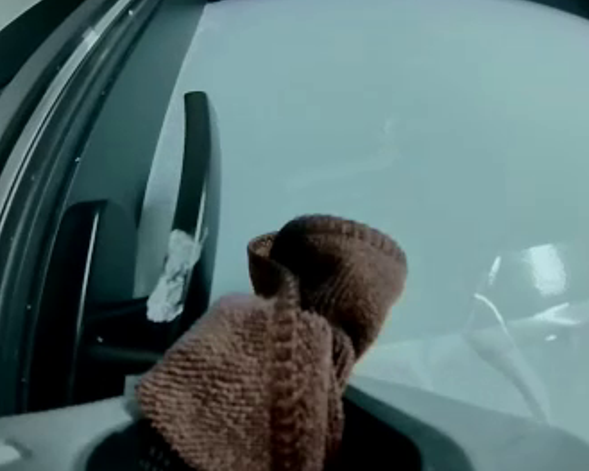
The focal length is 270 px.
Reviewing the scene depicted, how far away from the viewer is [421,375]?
0.108m

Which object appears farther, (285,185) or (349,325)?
(285,185)

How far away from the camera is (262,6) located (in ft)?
0.854

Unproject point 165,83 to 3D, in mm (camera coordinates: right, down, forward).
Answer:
(-102, -123, 186)

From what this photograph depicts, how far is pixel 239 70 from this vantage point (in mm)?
205

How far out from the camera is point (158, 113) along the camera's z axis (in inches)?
6.90

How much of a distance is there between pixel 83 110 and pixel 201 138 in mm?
70

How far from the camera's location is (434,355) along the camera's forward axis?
0.111 metres

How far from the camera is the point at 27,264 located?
7.5 centimetres

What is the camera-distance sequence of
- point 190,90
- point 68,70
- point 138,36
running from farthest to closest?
point 190,90, point 138,36, point 68,70

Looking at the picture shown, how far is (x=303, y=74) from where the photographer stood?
194mm

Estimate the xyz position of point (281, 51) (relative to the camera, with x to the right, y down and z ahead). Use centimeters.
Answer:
(-1.0, -16.4, 21.2)

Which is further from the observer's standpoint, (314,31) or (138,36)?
(314,31)

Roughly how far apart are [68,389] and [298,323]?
0.079 m

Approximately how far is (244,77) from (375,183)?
0.463 ft

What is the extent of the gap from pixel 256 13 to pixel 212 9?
0.239 feet

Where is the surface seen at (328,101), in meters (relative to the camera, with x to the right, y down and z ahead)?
(0.025, -0.095, 0.179)

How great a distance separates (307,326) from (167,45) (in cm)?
24.7

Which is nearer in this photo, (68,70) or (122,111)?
(68,70)

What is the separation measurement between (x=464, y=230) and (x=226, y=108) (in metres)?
0.176

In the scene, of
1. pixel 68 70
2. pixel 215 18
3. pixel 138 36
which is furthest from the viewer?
pixel 215 18

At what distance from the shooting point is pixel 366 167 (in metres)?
0.153

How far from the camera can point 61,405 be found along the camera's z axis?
0.062 m
